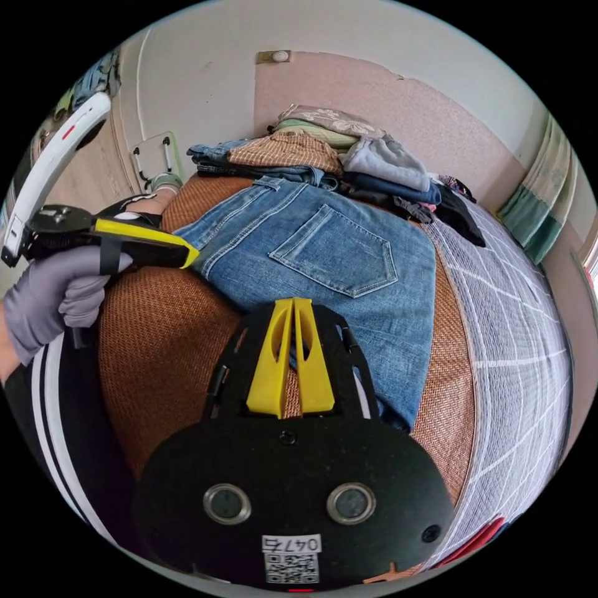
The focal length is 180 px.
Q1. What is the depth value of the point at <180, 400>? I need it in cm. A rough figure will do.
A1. About 16 cm.

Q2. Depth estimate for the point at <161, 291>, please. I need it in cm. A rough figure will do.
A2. Depth: 23 cm.

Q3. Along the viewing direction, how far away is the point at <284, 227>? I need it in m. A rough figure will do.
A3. Maybe 0.27 m.

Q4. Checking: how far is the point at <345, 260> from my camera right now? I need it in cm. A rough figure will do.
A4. It's roughly 26 cm from the lens.

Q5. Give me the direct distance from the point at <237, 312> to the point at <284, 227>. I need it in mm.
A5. The distance is about 158 mm.

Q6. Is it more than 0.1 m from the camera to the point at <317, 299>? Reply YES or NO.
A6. YES.

